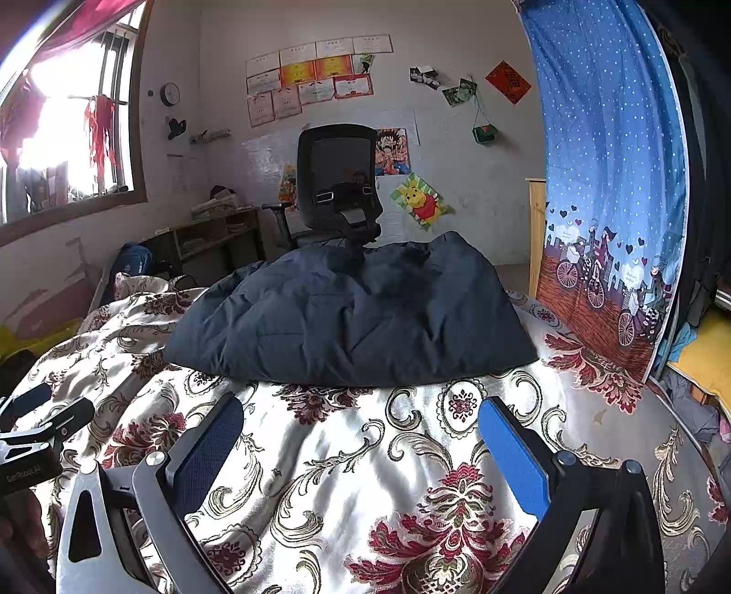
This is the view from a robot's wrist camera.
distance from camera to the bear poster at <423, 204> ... 1.9 m
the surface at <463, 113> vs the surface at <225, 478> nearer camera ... the surface at <225, 478>
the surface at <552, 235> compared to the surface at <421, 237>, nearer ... the surface at <552, 235>
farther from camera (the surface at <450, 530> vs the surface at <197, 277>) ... the surface at <197, 277>
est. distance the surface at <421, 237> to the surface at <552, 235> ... 1.3 m
